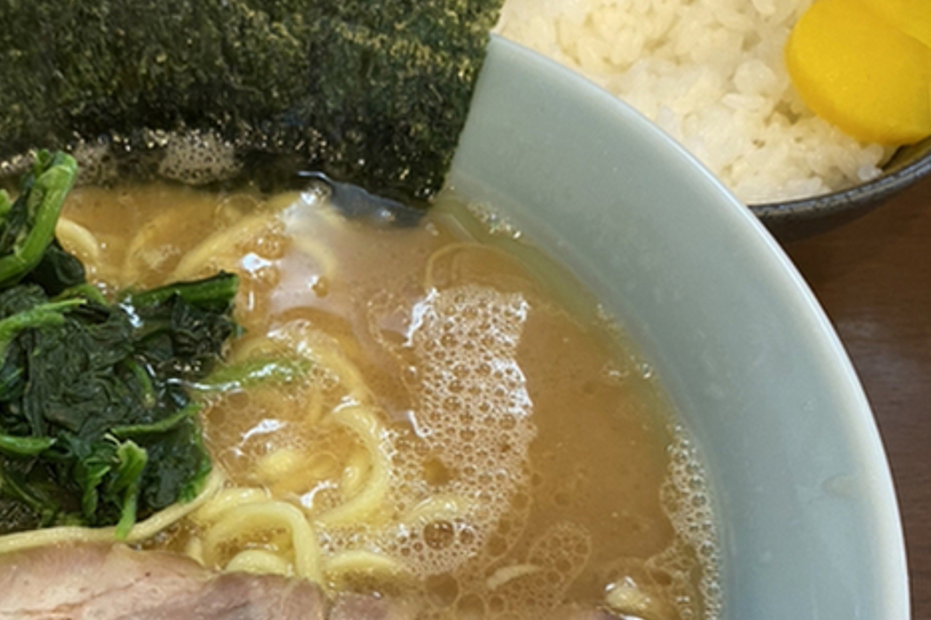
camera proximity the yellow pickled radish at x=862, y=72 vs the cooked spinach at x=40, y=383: The cooked spinach
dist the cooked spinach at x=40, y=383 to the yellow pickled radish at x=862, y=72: 15.7 cm
